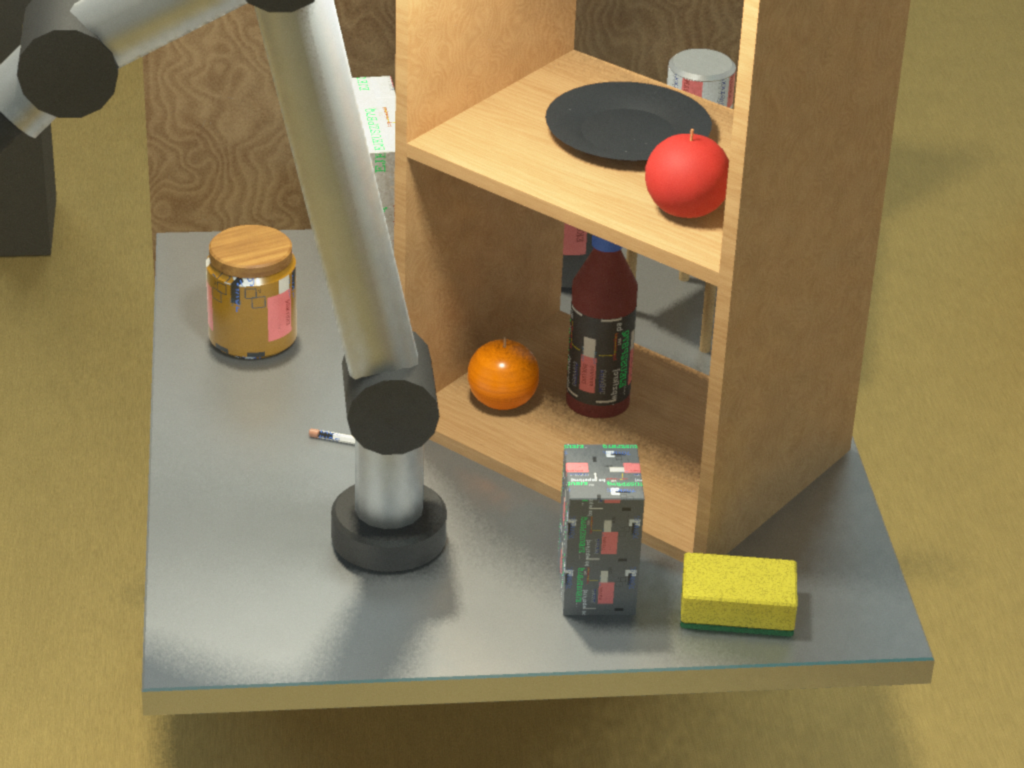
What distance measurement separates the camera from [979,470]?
3.43 meters

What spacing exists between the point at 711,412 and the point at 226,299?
0.56 m

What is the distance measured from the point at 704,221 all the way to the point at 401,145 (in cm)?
29.2

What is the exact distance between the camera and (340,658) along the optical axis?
2140 millimetres

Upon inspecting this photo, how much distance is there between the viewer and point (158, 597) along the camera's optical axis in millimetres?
2199

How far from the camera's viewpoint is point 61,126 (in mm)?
4154

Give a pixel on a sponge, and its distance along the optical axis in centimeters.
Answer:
(739, 594), 217.2 centimeters

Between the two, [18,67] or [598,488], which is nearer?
[18,67]

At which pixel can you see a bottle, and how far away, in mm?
(602, 333), 2370 mm

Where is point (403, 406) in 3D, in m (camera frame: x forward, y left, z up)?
(2.147, 0.092, -0.019)

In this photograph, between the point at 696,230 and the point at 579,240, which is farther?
the point at 579,240

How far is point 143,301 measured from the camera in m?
3.72

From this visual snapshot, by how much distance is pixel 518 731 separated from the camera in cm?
296.5

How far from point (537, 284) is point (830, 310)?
1.231 ft

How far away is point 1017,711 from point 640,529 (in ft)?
3.42

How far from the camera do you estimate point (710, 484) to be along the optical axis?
2199mm

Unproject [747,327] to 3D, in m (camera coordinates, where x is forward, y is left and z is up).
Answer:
(2.137, -0.200, 0.048)

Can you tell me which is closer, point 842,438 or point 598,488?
point 598,488

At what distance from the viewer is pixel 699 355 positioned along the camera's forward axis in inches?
100.30
